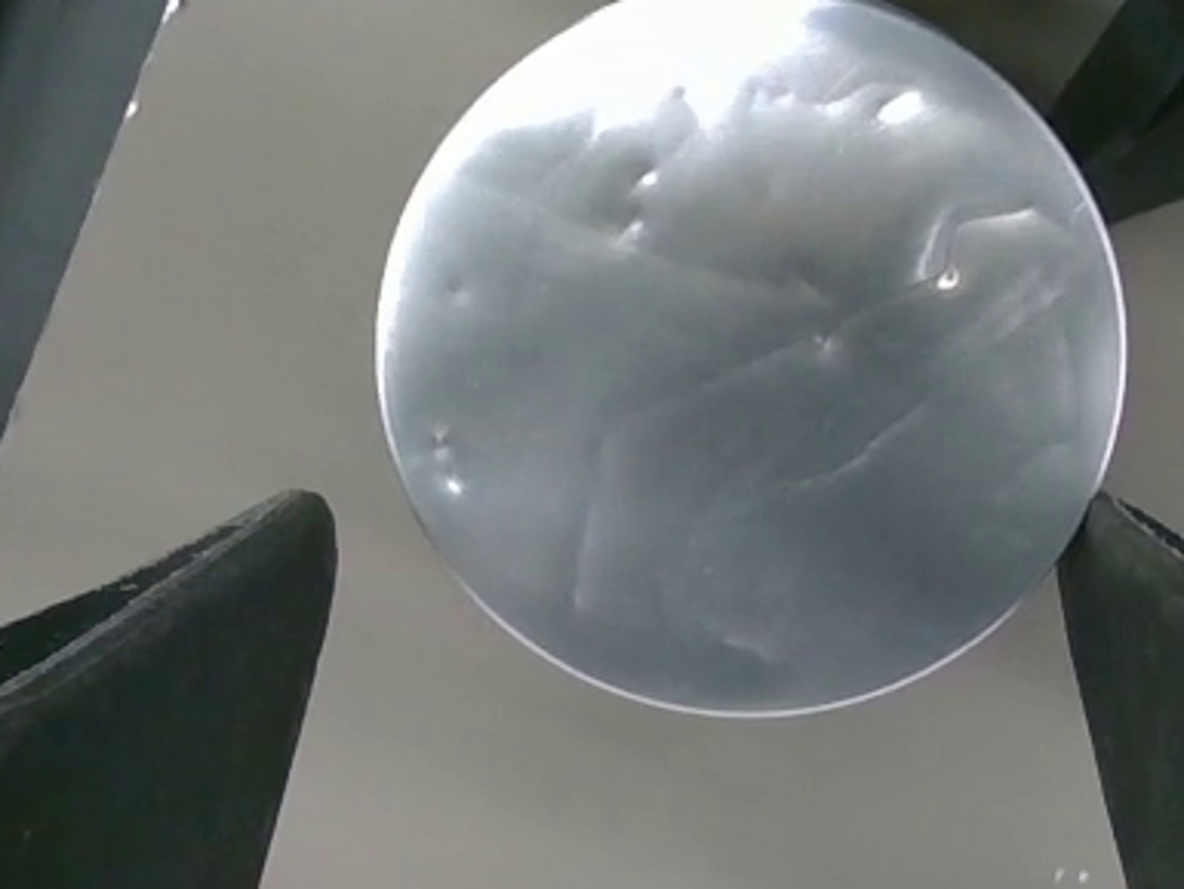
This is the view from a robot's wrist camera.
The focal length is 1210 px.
| the round silver lid width (mm) | 81 |
| the round silver lid depth (mm) | 131 |
